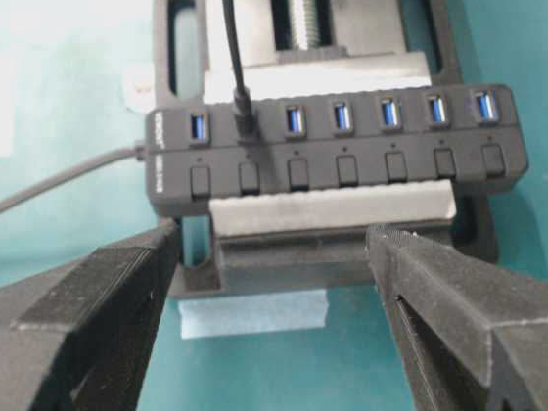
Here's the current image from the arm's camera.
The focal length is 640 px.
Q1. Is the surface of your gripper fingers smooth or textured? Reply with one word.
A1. Textured

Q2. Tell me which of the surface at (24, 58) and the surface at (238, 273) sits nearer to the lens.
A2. Between the surface at (24, 58) and the surface at (238, 273), the one that comes first in depth is the surface at (238, 273).

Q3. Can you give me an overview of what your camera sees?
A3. A dark USB hub with a row of blue ports sits across a metal vise, with a cable plugged into one port and another cable leaving its left end. The vise rests on a teal surface with a strip of light tape on it. Two dark gripper fingers reach in from the lower corners.

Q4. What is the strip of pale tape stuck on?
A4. The teal surface

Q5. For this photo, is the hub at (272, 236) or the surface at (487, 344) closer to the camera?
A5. The hub at (272, 236) and the surface at (487, 344) differ in depth, and the closer of them is the surface at (487, 344).

